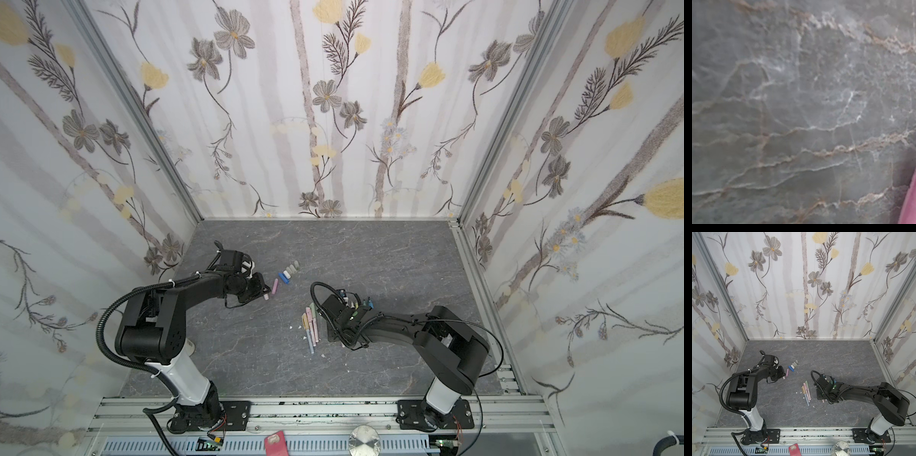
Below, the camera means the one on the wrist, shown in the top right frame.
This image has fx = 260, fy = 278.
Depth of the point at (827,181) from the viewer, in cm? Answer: 9.7 cm.
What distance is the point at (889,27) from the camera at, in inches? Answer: 4.0 in.
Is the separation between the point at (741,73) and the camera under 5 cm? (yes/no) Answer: No.
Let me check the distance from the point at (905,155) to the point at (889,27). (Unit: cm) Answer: 5.0 cm.
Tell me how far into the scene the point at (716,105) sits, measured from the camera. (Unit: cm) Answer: 8.8 cm.
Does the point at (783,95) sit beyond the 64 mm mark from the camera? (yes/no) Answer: Yes.
